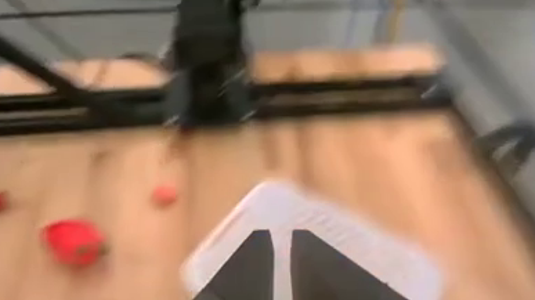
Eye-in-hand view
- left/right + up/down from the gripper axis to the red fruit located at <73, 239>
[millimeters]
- 188 millimeters to the left and 178 millimeters down
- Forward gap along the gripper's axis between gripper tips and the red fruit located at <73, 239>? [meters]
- 0.314 meters
